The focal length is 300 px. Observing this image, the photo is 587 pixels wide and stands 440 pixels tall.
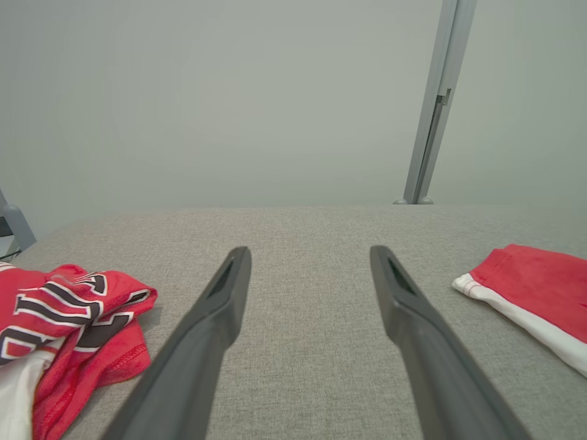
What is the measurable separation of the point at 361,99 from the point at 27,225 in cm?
88.0

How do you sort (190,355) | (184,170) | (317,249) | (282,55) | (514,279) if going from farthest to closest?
(184,170) → (282,55) → (317,249) → (514,279) → (190,355)

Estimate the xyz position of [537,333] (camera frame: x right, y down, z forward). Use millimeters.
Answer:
(195, 91, 216)

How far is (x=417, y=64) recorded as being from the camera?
620mm

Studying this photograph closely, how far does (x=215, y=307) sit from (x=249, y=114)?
64.7 centimetres

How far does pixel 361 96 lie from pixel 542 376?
1.960 feet

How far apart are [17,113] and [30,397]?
72.6 centimetres

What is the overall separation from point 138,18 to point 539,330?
2.501ft

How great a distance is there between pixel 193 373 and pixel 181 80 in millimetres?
685

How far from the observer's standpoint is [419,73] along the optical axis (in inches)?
24.72

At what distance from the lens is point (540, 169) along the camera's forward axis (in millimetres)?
735

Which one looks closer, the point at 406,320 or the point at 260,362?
the point at 406,320

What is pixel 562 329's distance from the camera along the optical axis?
0.21 m

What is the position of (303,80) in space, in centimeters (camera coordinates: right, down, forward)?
(2.3, -29.0, 63.7)

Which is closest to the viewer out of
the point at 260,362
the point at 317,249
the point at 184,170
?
the point at 260,362

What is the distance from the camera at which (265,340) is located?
0.23m

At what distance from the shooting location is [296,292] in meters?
0.28

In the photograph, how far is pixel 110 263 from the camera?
13.18 inches

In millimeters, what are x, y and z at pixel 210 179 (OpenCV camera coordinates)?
(-195, -95, 739)

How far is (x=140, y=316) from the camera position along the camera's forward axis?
0.26 meters

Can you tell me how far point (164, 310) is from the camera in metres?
0.27

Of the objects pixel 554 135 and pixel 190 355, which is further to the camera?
pixel 554 135

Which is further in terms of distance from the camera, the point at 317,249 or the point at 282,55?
the point at 282,55
